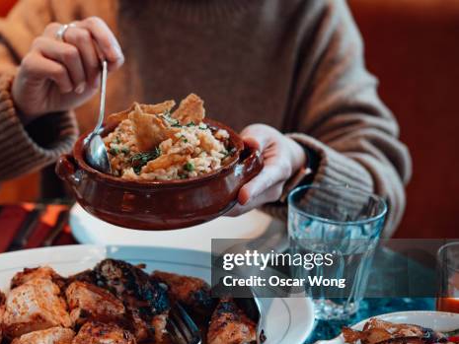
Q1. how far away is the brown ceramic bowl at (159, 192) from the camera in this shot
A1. Approx. 83.2 cm.

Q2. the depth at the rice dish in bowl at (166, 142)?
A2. Approx. 85.5 cm.

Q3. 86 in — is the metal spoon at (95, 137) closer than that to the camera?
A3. Yes.

